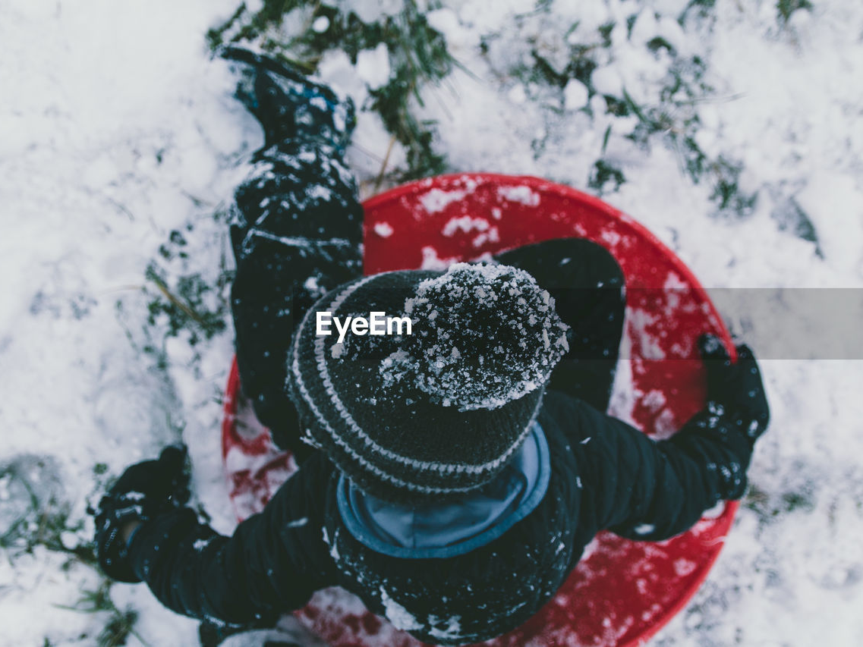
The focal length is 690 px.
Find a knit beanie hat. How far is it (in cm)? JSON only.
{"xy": [425, 376], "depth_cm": 40.4}
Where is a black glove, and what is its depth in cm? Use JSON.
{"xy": [139, 506], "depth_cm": 79.3}
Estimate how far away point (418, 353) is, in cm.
40.5
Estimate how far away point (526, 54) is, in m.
0.945
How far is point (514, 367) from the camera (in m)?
0.399
